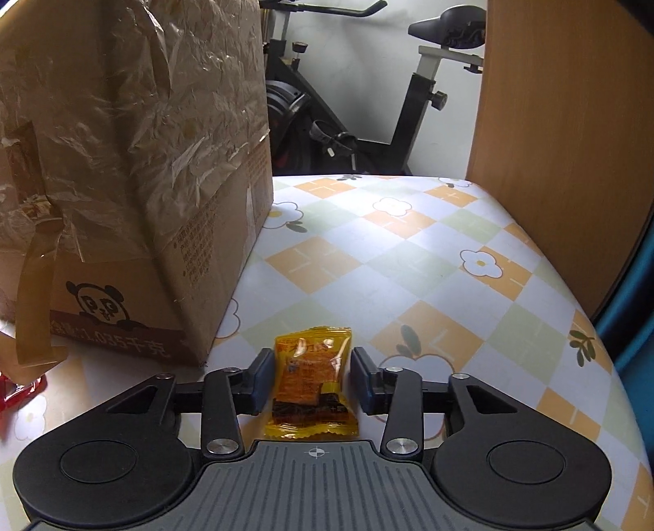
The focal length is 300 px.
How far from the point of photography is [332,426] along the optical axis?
108 millimetres

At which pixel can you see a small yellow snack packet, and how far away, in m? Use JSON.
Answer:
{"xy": [310, 392], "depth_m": 0.117}

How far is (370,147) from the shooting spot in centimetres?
86.5

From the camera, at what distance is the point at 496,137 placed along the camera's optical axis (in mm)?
359

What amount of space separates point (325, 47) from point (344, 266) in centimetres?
125.6

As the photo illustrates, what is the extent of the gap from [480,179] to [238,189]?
392mm

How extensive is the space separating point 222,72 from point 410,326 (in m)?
0.199

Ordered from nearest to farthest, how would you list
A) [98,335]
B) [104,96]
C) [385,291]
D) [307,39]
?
[104,96] → [98,335] → [385,291] → [307,39]

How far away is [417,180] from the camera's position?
0.387 metres

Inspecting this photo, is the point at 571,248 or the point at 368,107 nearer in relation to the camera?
the point at 571,248

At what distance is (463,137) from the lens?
87.5 cm

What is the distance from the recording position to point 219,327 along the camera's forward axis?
19.8 centimetres

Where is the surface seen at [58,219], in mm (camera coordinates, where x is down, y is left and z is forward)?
(-31, 116, 102)

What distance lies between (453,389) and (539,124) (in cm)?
43.7

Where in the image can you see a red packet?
(16, 392)

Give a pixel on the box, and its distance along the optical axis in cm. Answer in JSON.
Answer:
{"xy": [143, 163], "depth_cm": 9.5}

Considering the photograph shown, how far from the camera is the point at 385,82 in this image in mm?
950

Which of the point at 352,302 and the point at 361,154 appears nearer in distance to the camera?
the point at 352,302

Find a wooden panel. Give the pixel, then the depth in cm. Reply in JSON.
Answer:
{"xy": [551, 122], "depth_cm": 28.4}

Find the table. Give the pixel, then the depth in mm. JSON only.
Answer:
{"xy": [408, 266], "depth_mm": 242}

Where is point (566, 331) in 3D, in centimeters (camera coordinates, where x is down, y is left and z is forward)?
(3.5, -19.9, 18.0)

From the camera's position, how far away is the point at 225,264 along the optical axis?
0.196 metres
